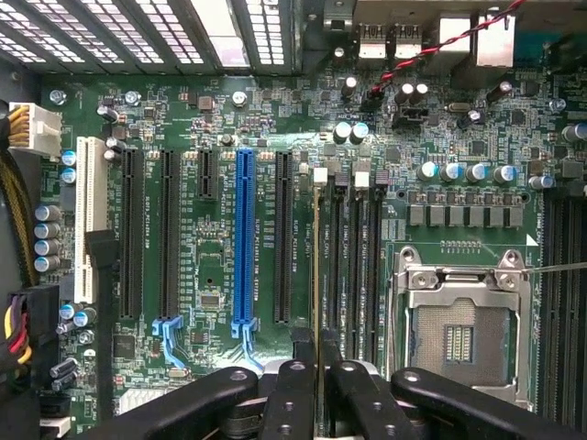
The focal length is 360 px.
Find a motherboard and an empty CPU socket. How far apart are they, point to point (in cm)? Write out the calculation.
Motherboard: at (211, 228), depth ≈ 19.8 cm
Empty CPU socket: at (464, 335), depth ≈ 19.3 cm
Gap across the image ≈ 14.8 cm
Depth gap = 19.8 − 19.3 = 0.5 cm
Total distance = √(gap across the image² + depth gap²) = √(14.8² + 0.5²) = 14.8 cm
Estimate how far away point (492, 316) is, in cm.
19.2
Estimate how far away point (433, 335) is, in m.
0.193
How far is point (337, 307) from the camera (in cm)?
19.3
